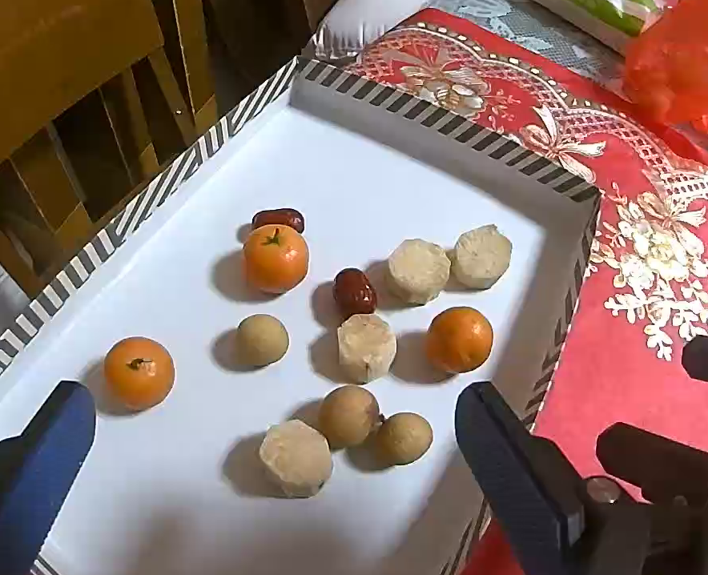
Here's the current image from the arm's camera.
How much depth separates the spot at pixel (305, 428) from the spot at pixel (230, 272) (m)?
0.056

